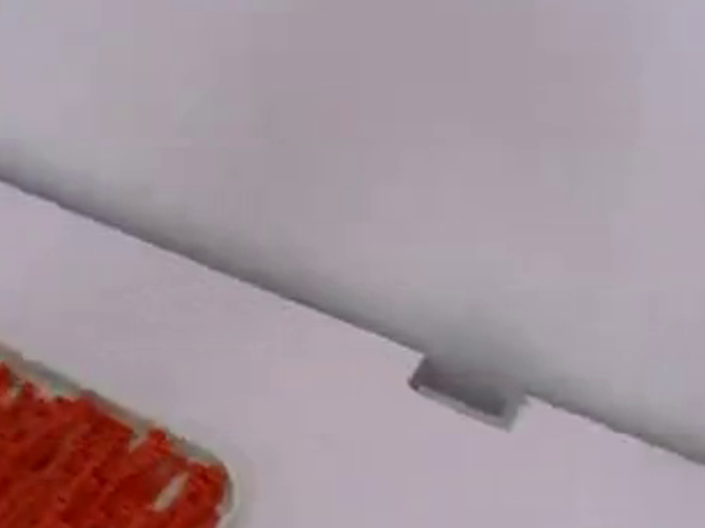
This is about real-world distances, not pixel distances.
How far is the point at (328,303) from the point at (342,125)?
Somewhere around 142 millimetres.
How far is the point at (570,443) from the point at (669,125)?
Somewhere around 194 millimetres.
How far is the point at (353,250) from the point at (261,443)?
Somewhere around 138 millimetres.
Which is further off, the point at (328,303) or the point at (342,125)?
The more distant is the point at (328,303).
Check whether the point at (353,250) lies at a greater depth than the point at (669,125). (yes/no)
Yes
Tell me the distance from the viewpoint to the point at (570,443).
It's about 524 millimetres away.
